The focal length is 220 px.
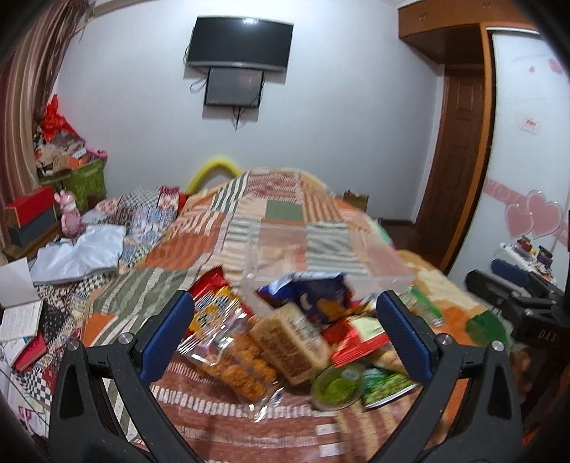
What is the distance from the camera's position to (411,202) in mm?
2224

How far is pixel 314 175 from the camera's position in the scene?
1796mm

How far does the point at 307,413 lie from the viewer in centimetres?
15.6

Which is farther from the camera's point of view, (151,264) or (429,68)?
(429,68)

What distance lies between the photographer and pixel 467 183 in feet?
4.852

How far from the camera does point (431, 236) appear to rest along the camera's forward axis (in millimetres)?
1980

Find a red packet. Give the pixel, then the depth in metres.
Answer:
(353, 338), 0.187 metres

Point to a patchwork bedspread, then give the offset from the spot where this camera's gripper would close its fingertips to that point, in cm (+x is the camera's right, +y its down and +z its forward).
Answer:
(285, 214), offset (0.0, -8.0, 49.3)

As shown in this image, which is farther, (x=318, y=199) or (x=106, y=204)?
(x=106, y=204)

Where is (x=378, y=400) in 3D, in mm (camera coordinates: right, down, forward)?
(88, 162, 146)

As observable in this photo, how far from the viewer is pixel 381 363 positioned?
0.188 m

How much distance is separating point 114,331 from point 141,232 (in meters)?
0.757

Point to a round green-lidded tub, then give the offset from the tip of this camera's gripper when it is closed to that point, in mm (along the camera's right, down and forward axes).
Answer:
(337,388), offset (49, 116, 33)

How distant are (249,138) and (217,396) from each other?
162.2 cm

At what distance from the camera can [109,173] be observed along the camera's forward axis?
1312 millimetres

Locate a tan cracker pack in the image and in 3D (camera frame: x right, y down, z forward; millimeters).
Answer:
(289, 342), at (3, 103, 182)

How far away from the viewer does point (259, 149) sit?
5.220 feet

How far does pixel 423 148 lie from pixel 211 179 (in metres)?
2.166

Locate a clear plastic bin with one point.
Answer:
(321, 249)

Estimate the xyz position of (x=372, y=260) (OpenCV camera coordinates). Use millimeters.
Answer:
(195, 70, 463)

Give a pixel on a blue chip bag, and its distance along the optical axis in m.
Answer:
[314,296], 0.219 m

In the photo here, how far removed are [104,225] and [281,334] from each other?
0.924 metres

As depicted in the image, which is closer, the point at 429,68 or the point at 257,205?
the point at 257,205
